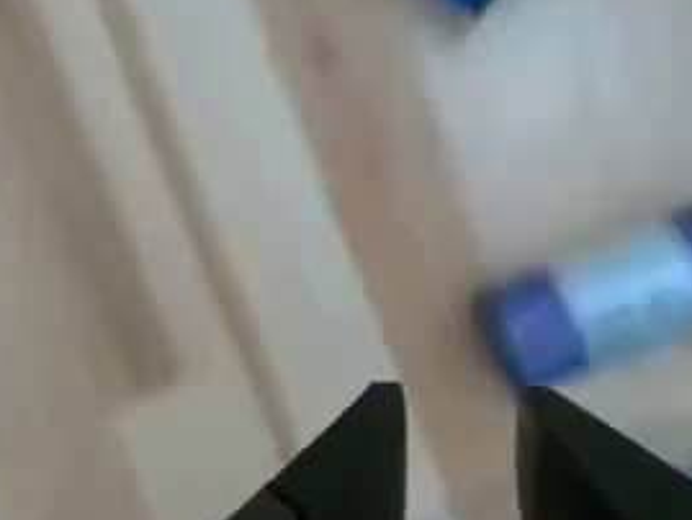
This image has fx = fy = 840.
nearest to cam (the point at (623, 214)|the purple-capped bottle near (654, 284)):
the purple-capped bottle near (654, 284)
distance camera to the point at (595, 119):
26.0cm
camera-to-point at (258, 166) distance:
25.9cm
est. distance the purple-capped bottle near (654, 284) to the point at (623, 214):
4.1cm
lens-to-point at (469, 91) distance:
25.9cm
the point at (204, 433) depth estimate:
26.2cm
the point at (595, 119) to the point at (469, 91) straight line:
4.1cm
